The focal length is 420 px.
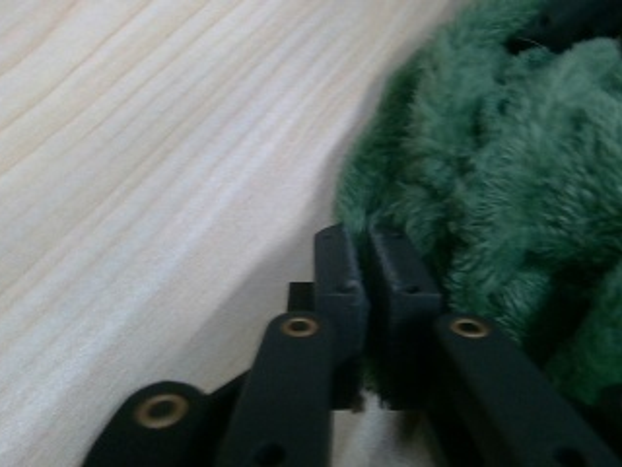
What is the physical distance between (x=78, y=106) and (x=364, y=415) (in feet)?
0.383

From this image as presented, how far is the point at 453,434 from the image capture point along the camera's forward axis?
6.7 cm

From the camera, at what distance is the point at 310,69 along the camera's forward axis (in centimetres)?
13.7

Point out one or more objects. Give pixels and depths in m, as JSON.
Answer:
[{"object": "cloth", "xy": [570, 166], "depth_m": 0.079}]

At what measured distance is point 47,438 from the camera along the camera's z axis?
0.314ft

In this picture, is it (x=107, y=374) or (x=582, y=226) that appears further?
(x=107, y=374)

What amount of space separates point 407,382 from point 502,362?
2.1cm

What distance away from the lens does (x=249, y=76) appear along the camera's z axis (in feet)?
0.437

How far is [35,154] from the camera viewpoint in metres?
0.117

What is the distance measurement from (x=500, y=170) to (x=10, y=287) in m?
0.117

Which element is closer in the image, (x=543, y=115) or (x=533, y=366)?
(x=533, y=366)

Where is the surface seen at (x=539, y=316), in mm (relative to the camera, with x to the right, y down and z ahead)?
(45, 16, 82)

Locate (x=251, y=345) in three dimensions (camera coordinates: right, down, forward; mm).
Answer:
(-15, 28, 107)

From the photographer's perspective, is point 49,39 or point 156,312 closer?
point 156,312

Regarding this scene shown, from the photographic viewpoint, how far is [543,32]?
0.096 m

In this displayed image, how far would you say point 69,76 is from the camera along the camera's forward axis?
126 mm

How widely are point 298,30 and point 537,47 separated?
0.077 meters

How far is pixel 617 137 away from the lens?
0.249 feet
